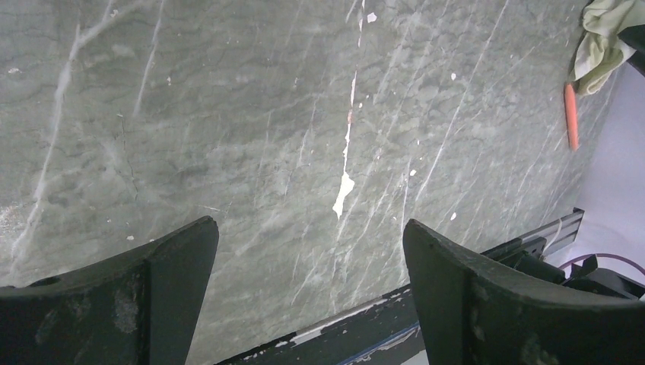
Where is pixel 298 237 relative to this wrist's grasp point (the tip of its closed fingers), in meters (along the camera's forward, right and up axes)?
(0.105, -0.012, -0.024)

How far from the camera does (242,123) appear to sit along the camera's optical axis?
0.654ft

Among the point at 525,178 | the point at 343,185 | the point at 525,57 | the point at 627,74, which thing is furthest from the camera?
the point at 627,74

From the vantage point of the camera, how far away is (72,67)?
0.146 metres

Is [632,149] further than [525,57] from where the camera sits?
Yes

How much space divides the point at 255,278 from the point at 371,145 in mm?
137

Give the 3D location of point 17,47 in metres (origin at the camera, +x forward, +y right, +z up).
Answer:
(0.134, -0.125, 0.056)

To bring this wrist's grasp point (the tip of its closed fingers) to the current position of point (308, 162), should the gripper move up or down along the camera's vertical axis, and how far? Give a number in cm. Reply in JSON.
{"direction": "up", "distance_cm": 3.3}

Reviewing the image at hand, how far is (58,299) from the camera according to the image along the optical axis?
2.38 inches

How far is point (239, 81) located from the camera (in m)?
0.190

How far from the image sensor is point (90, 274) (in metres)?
0.081

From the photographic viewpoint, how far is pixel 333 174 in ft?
0.833

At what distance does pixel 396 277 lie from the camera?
1.149ft

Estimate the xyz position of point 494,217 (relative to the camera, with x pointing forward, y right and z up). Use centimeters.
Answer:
(44.0, 23.3, -4.4)

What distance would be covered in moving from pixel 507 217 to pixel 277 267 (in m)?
0.370

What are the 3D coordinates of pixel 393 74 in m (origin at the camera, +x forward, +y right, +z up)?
(0.256, 0.056, 0.086)

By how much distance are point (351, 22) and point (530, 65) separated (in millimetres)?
269

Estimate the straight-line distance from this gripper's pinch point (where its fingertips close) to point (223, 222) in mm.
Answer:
86

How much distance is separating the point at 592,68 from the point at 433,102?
0.286 metres

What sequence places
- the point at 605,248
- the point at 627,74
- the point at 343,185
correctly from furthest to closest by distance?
1. the point at 605,248
2. the point at 627,74
3. the point at 343,185

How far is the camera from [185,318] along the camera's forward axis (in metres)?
0.115

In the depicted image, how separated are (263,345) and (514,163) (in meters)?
0.373

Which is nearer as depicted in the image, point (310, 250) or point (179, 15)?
point (179, 15)

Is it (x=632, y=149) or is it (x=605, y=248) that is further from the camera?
(x=605, y=248)

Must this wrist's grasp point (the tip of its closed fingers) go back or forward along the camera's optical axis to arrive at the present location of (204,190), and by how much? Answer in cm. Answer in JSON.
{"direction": "forward", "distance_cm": 5.0}

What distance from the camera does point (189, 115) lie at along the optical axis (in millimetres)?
181

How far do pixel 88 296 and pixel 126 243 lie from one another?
5.15 inches
